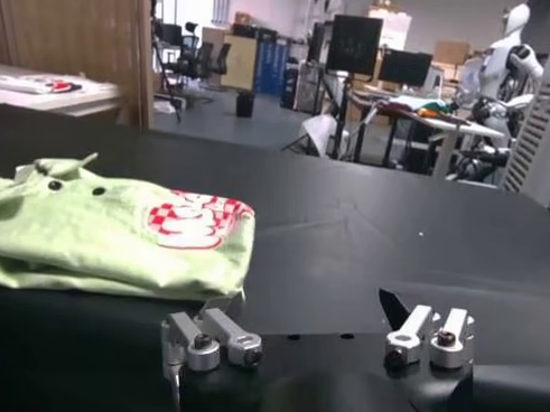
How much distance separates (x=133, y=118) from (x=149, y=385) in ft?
4.415

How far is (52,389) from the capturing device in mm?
236

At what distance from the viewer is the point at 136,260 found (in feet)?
1.034

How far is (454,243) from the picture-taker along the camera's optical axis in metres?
0.501

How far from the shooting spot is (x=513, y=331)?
0.338m

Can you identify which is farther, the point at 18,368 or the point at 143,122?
the point at 143,122

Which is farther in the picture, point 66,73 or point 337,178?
point 66,73

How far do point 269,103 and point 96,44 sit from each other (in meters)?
5.469

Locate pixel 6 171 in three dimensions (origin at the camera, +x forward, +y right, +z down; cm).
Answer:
(53.0, -37.4, -4.7)

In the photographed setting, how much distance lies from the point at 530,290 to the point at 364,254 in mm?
196

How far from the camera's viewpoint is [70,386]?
0.784 feet

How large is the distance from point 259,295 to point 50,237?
18.8 cm

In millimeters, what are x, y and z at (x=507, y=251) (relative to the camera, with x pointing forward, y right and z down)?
(496, 327, 64)

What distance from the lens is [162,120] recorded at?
456.5cm

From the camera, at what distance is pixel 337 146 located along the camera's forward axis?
8.333ft

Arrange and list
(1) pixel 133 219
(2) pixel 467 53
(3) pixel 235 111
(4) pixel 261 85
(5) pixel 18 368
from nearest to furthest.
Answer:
(5) pixel 18 368 → (1) pixel 133 219 → (3) pixel 235 111 → (2) pixel 467 53 → (4) pixel 261 85

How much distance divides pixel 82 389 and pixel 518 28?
3.125 meters

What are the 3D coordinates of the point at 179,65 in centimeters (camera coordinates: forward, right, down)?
(617.4, -155.6, -230.8)

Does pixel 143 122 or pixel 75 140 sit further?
pixel 143 122

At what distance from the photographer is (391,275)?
0.404 m

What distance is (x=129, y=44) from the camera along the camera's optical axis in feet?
5.166

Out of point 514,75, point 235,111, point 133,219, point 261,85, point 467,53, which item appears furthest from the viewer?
point 261,85

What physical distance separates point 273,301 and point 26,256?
210mm
